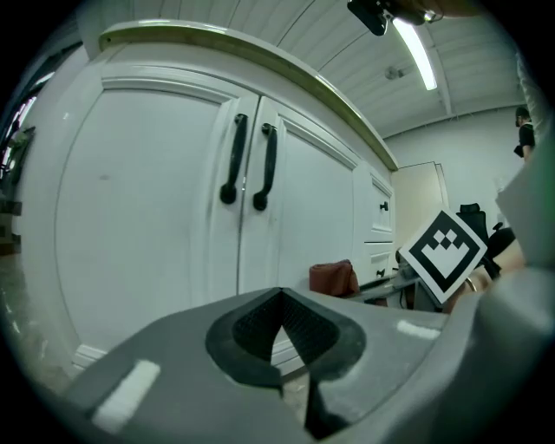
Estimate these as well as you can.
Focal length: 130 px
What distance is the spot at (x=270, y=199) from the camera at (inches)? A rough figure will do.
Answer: Approximately 6 in.
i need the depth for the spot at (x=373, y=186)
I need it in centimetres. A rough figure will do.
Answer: Roughly 34 cm.
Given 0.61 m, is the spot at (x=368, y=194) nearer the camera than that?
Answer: Yes.
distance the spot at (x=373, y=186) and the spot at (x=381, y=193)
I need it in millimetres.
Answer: 82 mm or so.
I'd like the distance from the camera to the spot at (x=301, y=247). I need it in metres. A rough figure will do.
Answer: The camera is 0.19 m from the spot at (x=301, y=247).
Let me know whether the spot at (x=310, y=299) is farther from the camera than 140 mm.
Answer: No.
